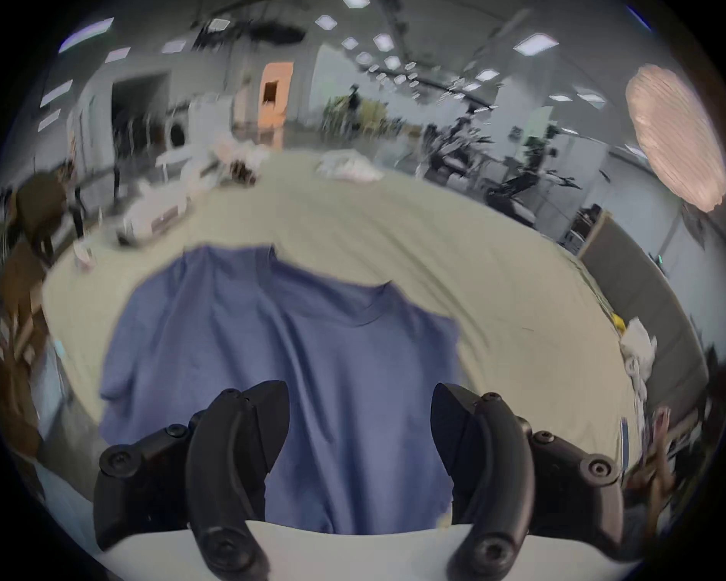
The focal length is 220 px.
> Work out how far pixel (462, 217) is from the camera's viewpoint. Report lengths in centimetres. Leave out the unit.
41.8
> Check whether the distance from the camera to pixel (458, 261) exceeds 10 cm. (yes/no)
yes
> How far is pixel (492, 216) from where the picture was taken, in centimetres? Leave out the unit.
48.9
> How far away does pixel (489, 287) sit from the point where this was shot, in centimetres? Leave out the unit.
29.5
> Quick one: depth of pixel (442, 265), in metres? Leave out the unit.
0.291
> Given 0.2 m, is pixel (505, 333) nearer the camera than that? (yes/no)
no
